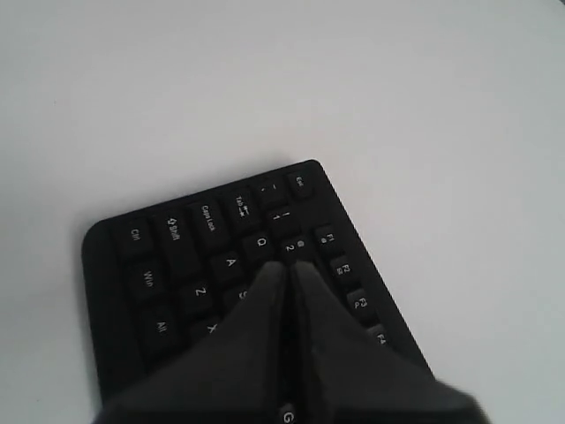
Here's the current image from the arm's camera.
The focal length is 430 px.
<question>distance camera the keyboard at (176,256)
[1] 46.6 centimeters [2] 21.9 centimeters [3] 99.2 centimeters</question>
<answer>[2]</answer>
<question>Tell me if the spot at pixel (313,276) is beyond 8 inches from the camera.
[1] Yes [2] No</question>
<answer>[2]</answer>
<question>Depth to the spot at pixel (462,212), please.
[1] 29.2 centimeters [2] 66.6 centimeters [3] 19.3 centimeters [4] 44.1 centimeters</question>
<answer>[1]</answer>
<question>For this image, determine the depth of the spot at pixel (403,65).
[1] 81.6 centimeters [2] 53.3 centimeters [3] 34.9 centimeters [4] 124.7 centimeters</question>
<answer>[3]</answer>
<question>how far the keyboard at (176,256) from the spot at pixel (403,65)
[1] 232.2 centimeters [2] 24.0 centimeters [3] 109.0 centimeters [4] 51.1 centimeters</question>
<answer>[2]</answer>
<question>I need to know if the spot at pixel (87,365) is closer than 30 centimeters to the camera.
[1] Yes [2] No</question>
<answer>[1]</answer>
